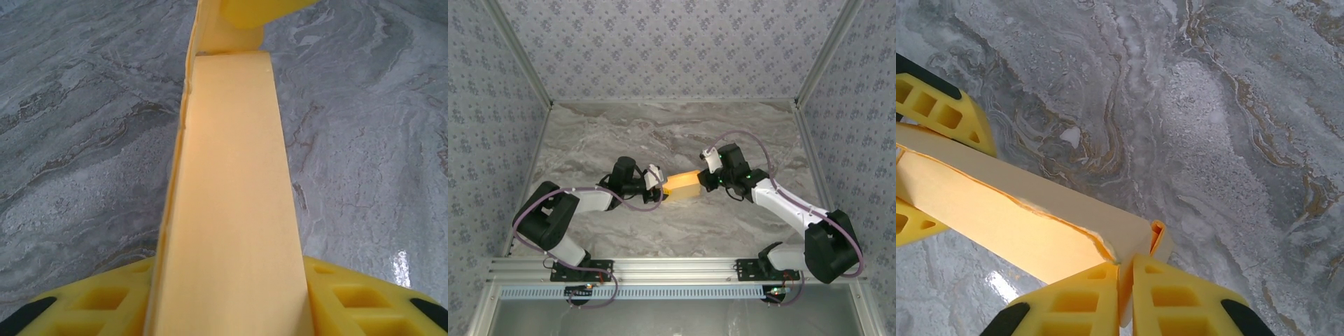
Prompt: What's the approach distance from the fingertips to the box at pixel (231, 181)? (in mm)
Response: About 6 mm.

Prompt: For alignment with the box at pixel (231, 181), how much vertical motion in the tool frame does the gripper need? (in mm)
Response: 31 mm up.

